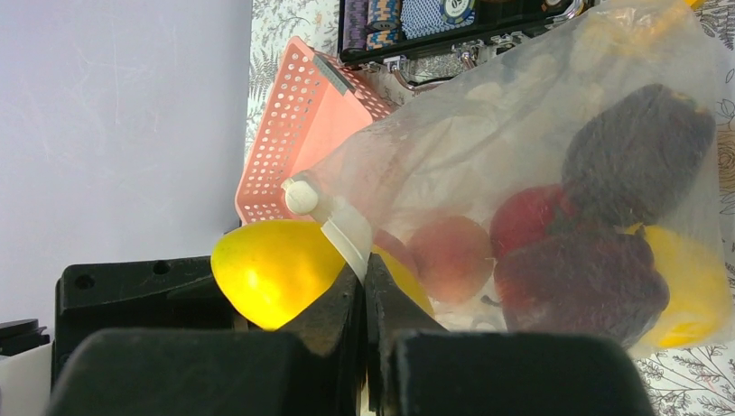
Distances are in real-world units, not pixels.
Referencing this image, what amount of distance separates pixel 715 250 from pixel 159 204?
2.775ft

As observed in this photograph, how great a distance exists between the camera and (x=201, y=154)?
0.827m

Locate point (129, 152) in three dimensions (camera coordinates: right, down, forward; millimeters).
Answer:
(-452, -105, 736)

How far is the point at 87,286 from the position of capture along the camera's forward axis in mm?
182

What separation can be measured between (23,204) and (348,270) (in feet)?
2.545

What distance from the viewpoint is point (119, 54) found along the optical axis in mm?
695

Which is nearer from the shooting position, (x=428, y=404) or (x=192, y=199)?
(x=428, y=404)

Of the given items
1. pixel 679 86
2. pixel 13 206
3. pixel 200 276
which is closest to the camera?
pixel 200 276

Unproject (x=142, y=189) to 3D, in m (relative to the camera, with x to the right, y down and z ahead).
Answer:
(-0.445, -0.036, 0.765)

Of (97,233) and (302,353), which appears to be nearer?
(302,353)

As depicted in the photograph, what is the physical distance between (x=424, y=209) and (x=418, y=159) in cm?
2.5

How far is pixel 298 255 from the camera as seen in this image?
14.5 cm

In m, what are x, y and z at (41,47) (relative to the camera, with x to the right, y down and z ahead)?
(-0.525, -0.259, 0.624)

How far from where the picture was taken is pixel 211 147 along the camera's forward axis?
83.8cm

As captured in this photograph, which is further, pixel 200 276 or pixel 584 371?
pixel 200 276

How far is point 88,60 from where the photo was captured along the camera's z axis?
666 millimetres

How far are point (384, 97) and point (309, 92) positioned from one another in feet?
0.407

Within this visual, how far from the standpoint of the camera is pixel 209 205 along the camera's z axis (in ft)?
2.820

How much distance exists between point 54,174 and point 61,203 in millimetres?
52

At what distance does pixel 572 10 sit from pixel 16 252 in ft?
2.830

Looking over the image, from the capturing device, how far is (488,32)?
346 mm

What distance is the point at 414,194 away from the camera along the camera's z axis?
17.9cm

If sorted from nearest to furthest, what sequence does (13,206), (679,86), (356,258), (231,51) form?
1. (356,258)
2. (679,86)
3. (13,206)
4. (231,51)
